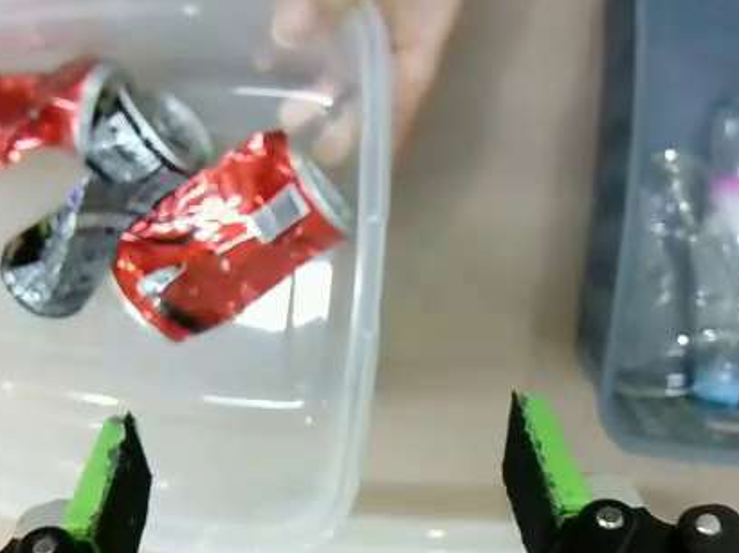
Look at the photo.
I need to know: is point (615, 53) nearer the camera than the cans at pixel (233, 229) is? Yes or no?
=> no
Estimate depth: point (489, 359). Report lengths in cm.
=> 39.3 cm or so.
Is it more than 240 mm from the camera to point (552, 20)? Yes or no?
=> yes
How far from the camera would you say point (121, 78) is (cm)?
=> It's 26.3 cm away.
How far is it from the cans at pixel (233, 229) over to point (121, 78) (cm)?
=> Around 8.9 cm.
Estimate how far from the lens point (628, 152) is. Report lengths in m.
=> Somewhere near 0.272 m.
